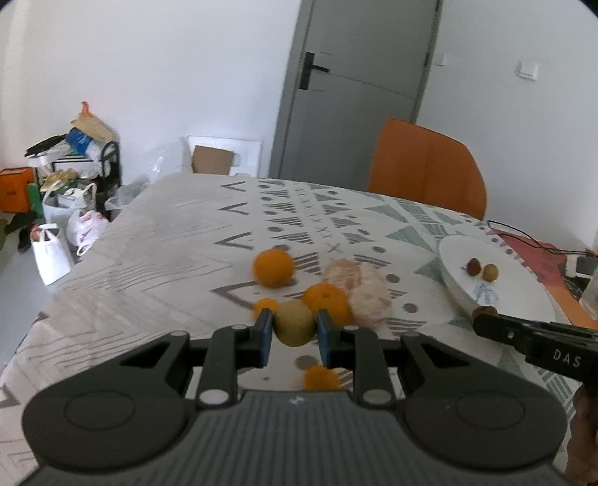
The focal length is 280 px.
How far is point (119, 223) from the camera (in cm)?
29.9
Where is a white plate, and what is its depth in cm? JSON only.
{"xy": [515, 292], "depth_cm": 31.1}
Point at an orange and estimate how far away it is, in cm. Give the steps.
Position in the image: (273, 265)
Edges: (253, 272), (293, 263)
Size in pixels = √((293 − 253)² + (272 − 263)²) = 41 px
Actual size ≈ 3.8 cm
Distance from the camera = focal length × actual size ÷ size in pixels = 280 × 3.8 ÷ 41 = 26.0 cm
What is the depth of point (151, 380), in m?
0.060
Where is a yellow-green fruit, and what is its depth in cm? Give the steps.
Position in the image: (293, 317)
Edges: (288, 301), (299, 346)
Size in pixels = √((299 − 288)² + (346 − 301)²) = 46 px
Actual size ≈ 2.5 cm
Distance from the camera = focal length × actual size ÷ size in pixels = 280 × 2.5 ÷ 46 = 15.2 cm
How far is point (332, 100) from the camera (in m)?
1.461
